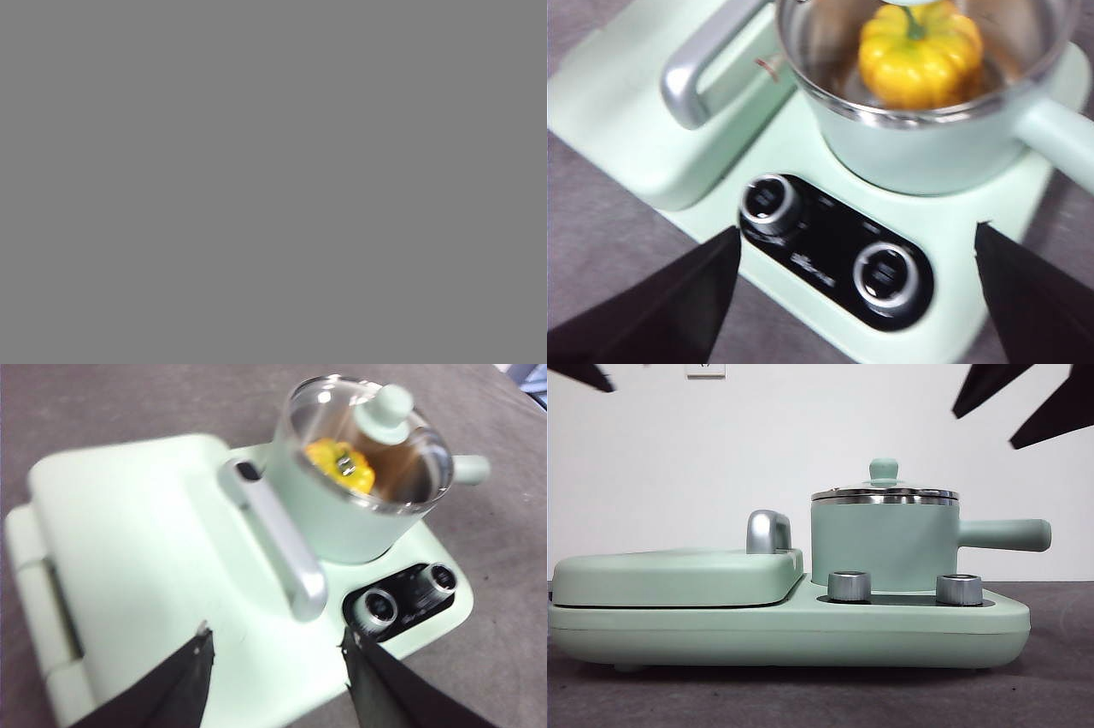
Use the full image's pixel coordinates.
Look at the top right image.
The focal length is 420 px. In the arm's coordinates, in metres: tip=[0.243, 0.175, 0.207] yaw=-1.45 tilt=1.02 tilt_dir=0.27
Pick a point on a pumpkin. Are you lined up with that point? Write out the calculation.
Pumpkin: at (922, 54)
Spot straight below the gripper: (911, 335)
Offset right in the picture ~ 0.025 m
Offset up in the picture ~ 0.145 m
Picture right, in the arm's axes = (cos(yaw), sin(yaw)) = (cos(-1.45), sin(-1.45)) = (0.121, -0.993)
Picture up, in the arm's axes = (-sin(yaw), cos(yaw)) = (0.993, 0.121)
Move = offset right * picture right + offset up * picture up = 0.025 * (0.121, -0.993) + 0.145 * (0.993, 0.121) = (0.147, -0.007) m
New position = tip + move = (0.243, 0.175) + (0.147, -0.007) = (0.390, 0.168) m
Distance to move = sqrt(0.147**2 + (-0.007)**2) = 0.147 m
Lined up (within 0.02 m)? 0.147 >= 0.02, so no
